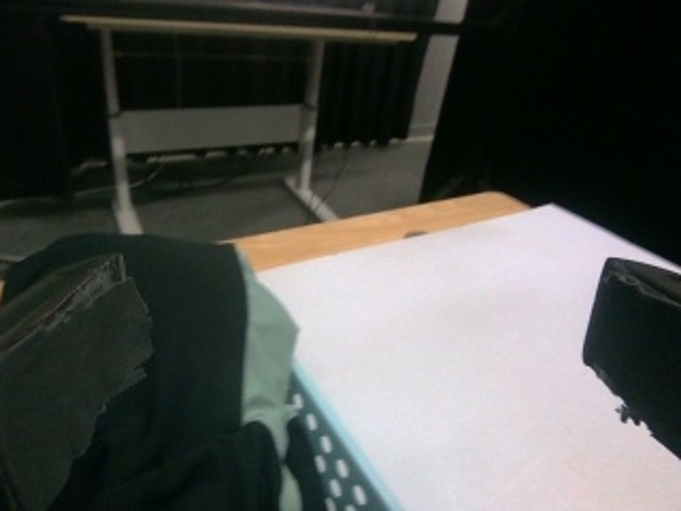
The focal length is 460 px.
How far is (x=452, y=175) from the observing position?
1.72 meters

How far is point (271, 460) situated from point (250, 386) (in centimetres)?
3.1

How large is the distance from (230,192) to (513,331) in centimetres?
171.6

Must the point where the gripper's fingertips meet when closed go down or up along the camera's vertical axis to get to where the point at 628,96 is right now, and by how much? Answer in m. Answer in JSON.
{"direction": "up", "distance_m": 0.382}

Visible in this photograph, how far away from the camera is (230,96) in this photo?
1995 millimetres

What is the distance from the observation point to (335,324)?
0.42m

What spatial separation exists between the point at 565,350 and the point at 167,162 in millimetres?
2071

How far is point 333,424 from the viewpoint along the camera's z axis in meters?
0.23

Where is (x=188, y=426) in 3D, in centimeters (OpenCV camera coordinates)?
(-5.7, 6.4, 17.0)

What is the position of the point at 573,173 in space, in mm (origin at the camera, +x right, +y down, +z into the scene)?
(638, -225, 1301)

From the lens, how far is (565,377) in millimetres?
405

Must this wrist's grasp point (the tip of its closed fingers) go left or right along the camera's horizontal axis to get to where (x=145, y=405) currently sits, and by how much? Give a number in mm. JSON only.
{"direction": "left", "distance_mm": 76}

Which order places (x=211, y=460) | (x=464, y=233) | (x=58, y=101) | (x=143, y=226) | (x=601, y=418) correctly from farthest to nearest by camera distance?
(x=143, y=226) → (x=58, y=101) → (x=464, y=233) → (x=601, y=418) → (x=211, y=460)

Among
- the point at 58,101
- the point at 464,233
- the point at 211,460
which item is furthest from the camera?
the point at 58,101

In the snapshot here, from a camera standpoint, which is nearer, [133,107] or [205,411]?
[205,411]

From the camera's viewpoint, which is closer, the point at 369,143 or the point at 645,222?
the point at 645,222

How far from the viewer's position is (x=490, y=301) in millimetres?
487

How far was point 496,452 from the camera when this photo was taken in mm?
328

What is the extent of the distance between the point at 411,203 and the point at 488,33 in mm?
837

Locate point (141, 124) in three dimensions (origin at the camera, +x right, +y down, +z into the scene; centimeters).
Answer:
(-72.9, -47.9, 165.0)

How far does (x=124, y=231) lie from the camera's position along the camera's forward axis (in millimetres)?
1610

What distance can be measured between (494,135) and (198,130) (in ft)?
3.59

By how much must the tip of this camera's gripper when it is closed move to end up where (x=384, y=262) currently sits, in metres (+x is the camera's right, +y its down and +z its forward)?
(0.044, 0.001, 0.405)

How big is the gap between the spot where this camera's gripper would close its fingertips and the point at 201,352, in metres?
0.10

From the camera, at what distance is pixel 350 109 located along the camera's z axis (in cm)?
253.1

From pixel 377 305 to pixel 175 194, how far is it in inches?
65.55

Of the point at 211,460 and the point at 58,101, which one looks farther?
the point at 58,101
